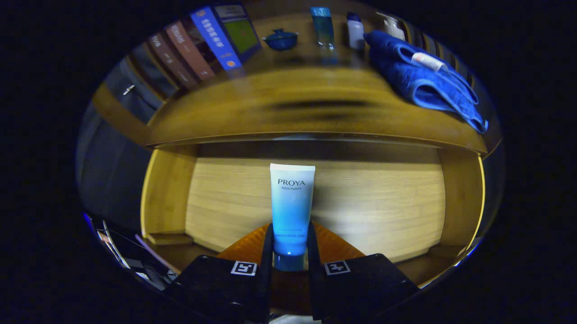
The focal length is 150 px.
The distance between the lens and the blue-and-white cosmetic tube seen at <291, 211> is 11cm.
The distance between the lens and the open wooden drawer seen at <171, 198> is 20cm.
The distance between the lens and the spot at pixel <314, 151> is 22cm.
The distance between the lens and the spot at pixel <417, 155> is 18cm.
The distance between the lens and the spot at pixel <175, 146> is 20cm.
The distance between the lens and the spot at pixel <316, 232> is 11cm.
